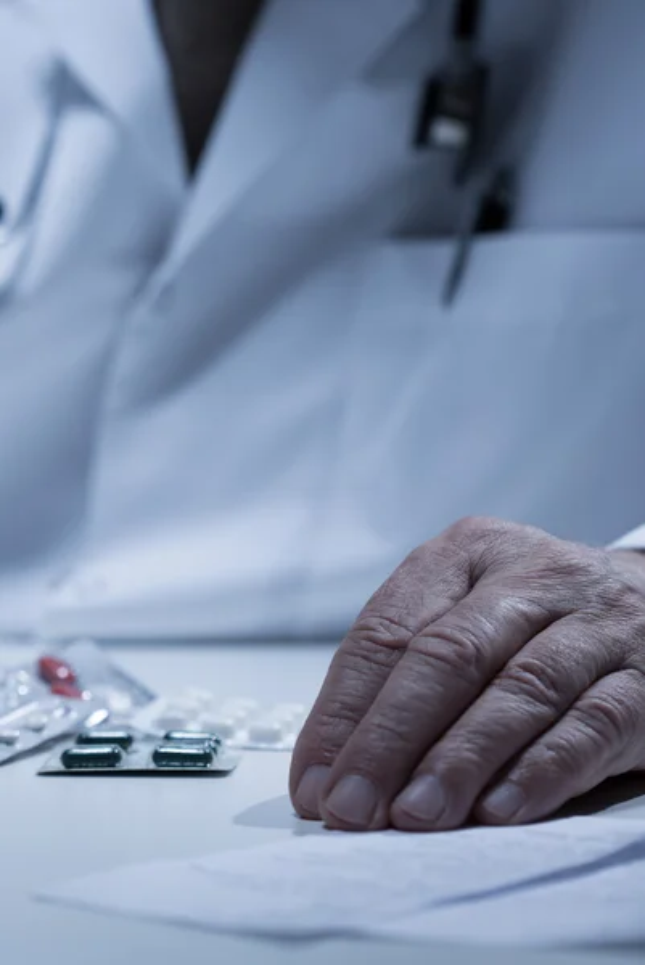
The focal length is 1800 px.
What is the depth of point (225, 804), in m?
0.52
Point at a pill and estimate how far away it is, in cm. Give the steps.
Location: (92, 758)
Edge pixels: (61, 759), (121, 755)
Size in the image = sqrt((121 - 61)**2 + (759 - 755)**2) = 60 px
Actual size ~ 1.8 cm
Depth = focal length * actual size / size in the image = 1800 * 1.8 / 60 = 54.0 cm
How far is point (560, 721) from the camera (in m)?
0.50
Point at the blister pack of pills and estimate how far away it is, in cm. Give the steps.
Location: (142, 755)
Edge pixels: (52, 755), (237, 755)
Size in the image = 237 - 52 = 185 px
Actual size ~ 5.6 cm
Depth = focal length * actual size / size in the image = 1800 * 5.6 / 185 = 54.5 cm
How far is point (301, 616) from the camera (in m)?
0.83
